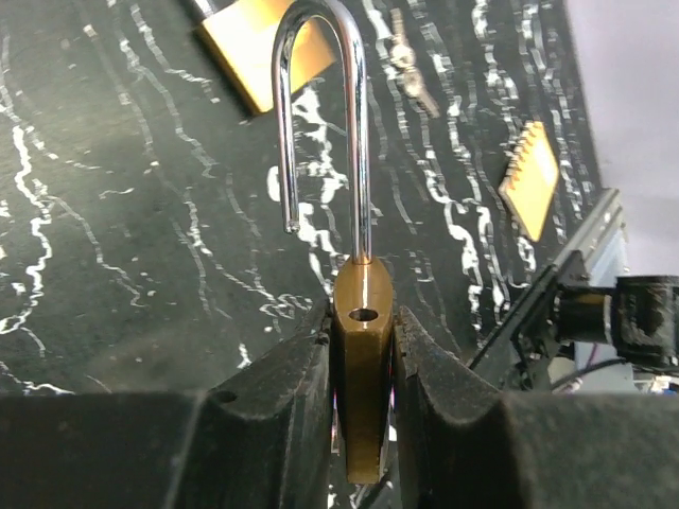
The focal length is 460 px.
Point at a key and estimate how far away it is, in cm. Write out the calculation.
Pixel: (412, 79)
Opposite edges: (405, 69), (431, 117)
Apparent span = sqrt((431 - 405)^2 + (117 - 69)^2) = 55 px
Actual span: about 4.2 cm
Depth = focal length * actual span / apparent span = 460 * 4.2 / 55 = 35.1 cm
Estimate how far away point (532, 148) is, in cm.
47.5
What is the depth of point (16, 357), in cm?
17.0
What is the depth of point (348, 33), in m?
0.129
